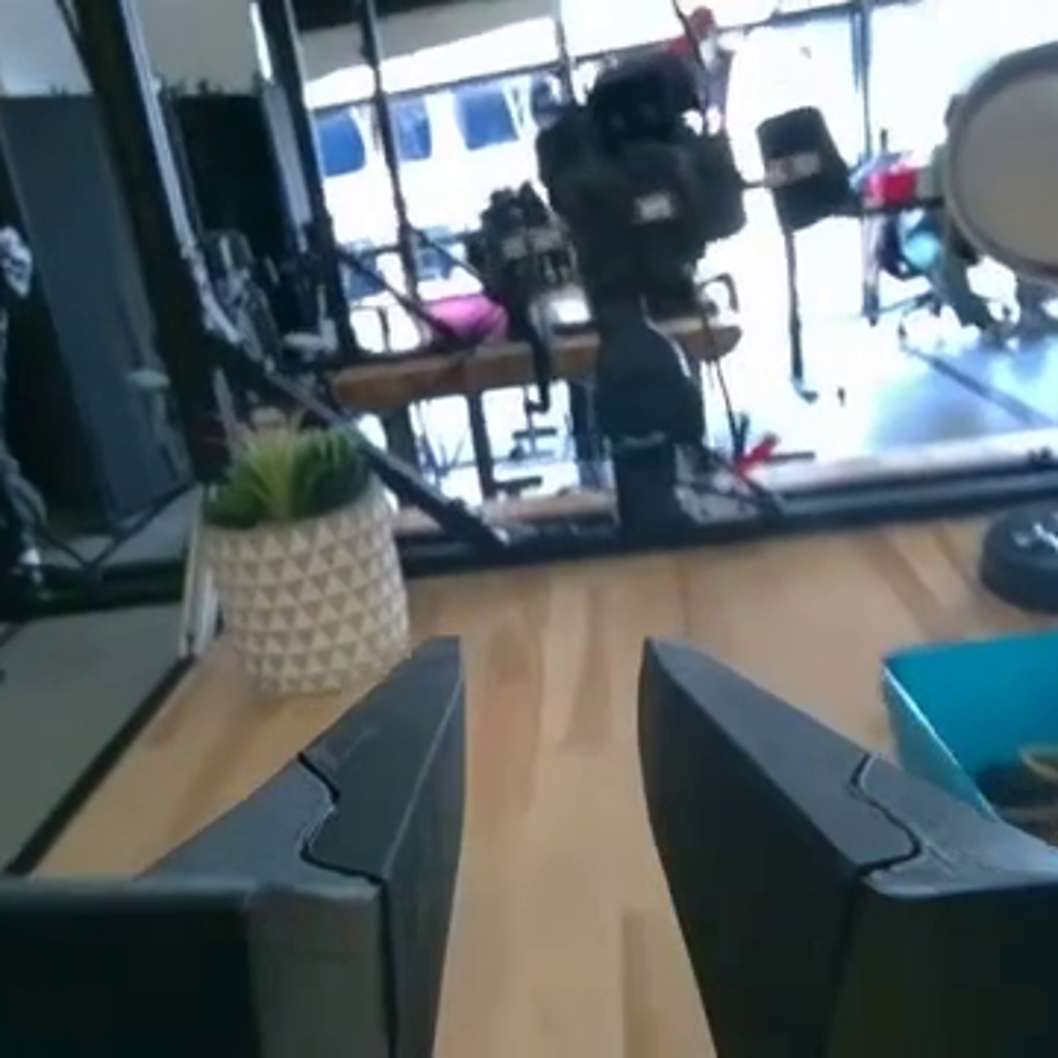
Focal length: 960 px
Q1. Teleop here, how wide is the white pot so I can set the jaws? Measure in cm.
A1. 12.5 cm.

